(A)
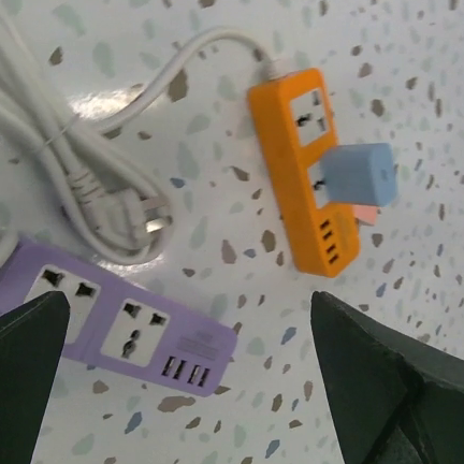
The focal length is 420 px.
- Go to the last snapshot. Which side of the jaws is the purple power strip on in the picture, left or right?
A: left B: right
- A
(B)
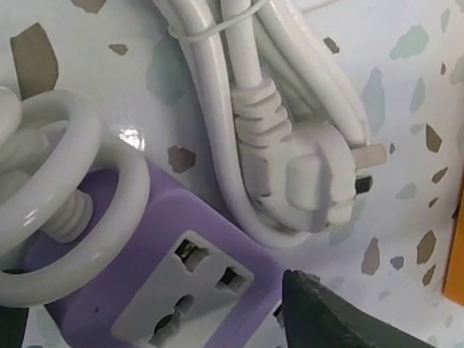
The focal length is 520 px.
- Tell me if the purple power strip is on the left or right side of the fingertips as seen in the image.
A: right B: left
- B
